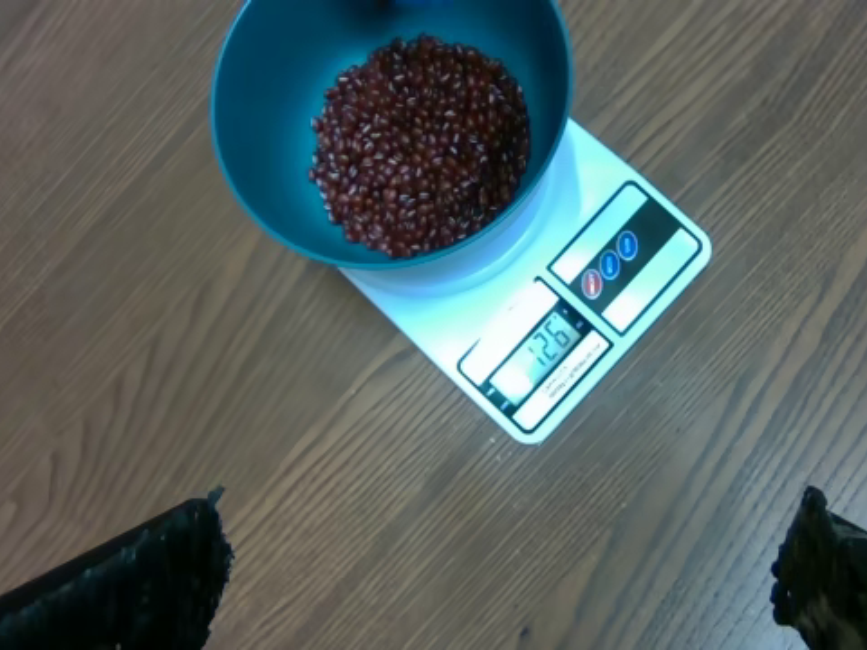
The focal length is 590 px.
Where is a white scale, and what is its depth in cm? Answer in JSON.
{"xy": [524, 309], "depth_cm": 32.2}
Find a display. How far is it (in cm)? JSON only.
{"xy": [553, 340], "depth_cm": 32.0}
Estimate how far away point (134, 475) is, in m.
0.359
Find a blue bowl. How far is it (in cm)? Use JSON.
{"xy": [300, 38], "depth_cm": 30.3}
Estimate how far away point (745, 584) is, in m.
0.305
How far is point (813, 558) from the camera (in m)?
0.089
